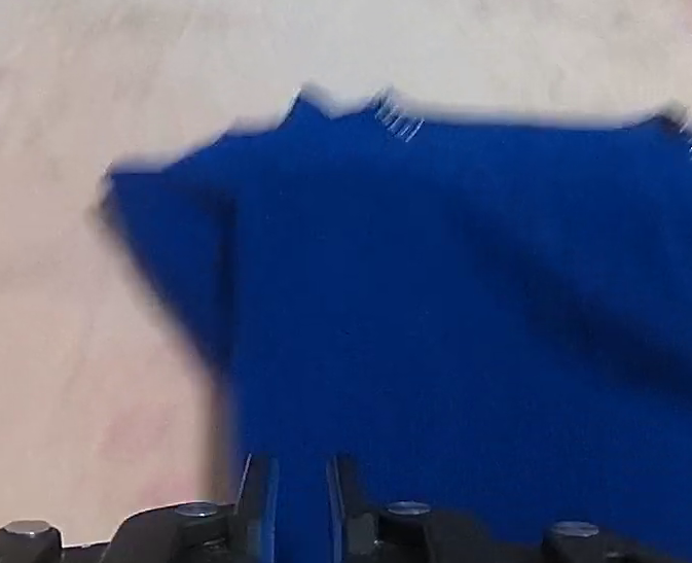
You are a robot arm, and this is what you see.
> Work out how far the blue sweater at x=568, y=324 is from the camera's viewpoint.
~28.2 cm
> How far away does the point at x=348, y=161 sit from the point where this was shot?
~30.4 cm
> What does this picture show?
It shows a blue garment-like cloth spread on a light surface, with a black gripper at the bottom edge.
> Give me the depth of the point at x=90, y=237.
~29.6 cm
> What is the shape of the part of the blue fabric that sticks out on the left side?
It is roughly triangular, narrowing toward the bottom.
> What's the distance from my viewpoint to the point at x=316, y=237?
~28.1 cm
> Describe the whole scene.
A blue piece of fabric that looks like a garment lies on a pale, beige surface, filling much of the view and running past the right edge. The black jaws of a gripper reach in from the bottom. The image is somewhat blurry.
